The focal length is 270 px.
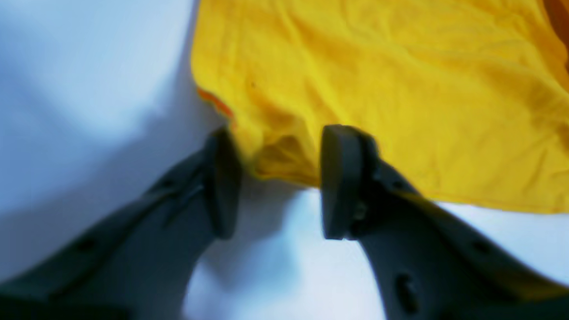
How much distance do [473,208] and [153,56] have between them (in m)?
0.183

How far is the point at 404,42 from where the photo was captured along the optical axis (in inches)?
5.80

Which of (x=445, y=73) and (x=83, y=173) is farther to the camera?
(x=445, y=73)

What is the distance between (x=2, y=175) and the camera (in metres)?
0.100

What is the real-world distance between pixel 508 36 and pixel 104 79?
229 mm

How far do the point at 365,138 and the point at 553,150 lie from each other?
0.501 feet

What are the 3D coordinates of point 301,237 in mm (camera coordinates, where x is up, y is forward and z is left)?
(-37, 127, -8)

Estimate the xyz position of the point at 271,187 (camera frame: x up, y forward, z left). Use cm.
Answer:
(-1.3, 12.6, 0.6)

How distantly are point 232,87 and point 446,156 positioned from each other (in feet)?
0.384

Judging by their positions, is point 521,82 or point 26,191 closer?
point 26,191

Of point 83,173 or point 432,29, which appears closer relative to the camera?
point 83,173

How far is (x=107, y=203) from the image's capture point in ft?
0.357

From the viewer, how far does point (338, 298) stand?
0.419 feet

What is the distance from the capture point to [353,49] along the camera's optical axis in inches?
5.30

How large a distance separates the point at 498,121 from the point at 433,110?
0.151 ft

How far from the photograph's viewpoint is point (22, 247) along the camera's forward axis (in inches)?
3.96

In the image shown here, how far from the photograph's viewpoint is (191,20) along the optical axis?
0.423 feet

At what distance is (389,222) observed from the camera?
79 millimetres

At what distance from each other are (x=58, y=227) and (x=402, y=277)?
0.125 meters

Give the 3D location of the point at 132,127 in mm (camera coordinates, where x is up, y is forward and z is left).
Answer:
(14, 115, 65)

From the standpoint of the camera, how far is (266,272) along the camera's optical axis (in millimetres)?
121
